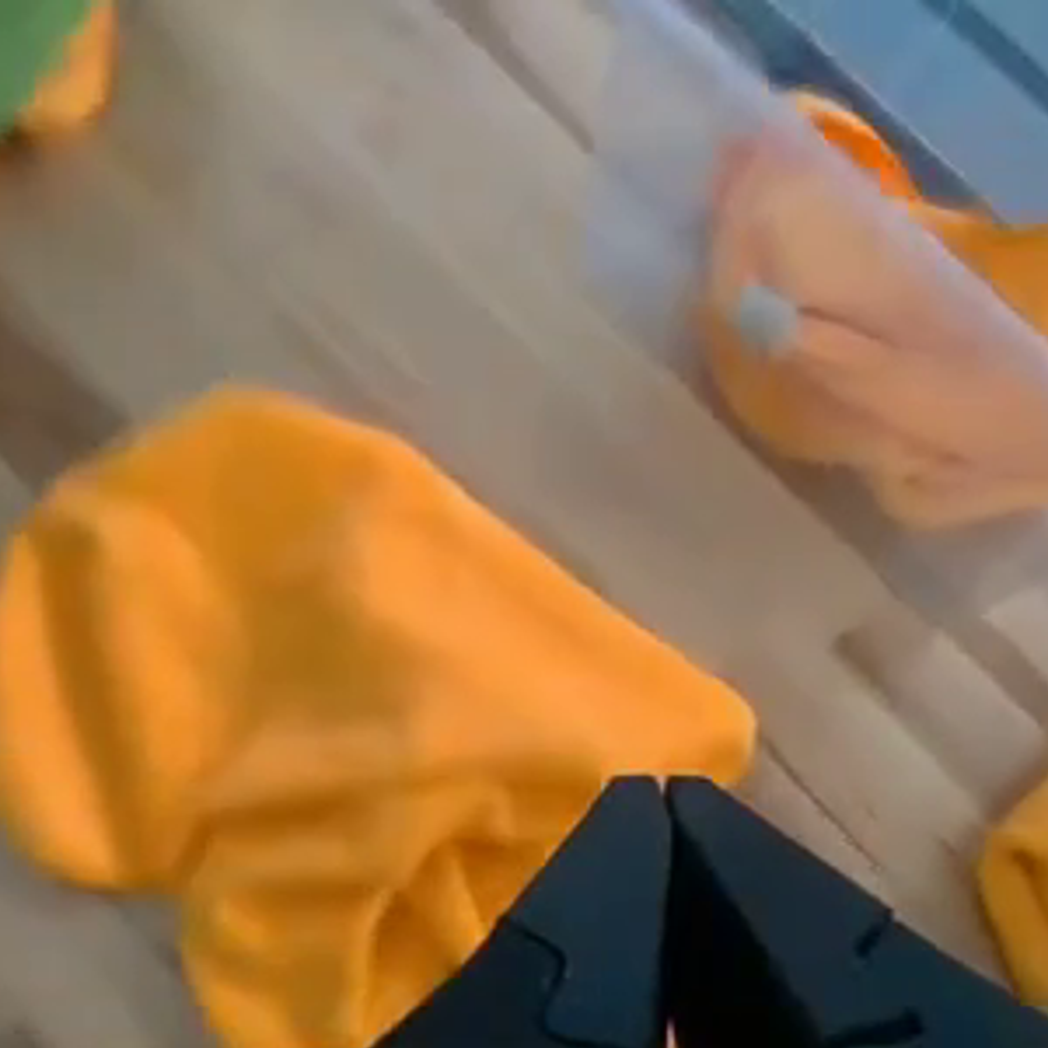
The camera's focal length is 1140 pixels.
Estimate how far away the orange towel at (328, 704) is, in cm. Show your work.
True size ≈ 16.1 cm
Endpoints: (149, 890), (501, 525)
Size in pixels = sqrt((501 - 149)^2 + (890 - 525)^2) = 507 px
Distance = focal length * true size / size in pixels = 1140 * 16.1 / 507 = 36.2 cm
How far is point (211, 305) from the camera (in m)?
0.42
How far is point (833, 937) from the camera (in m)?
0.07
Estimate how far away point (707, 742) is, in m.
0.36
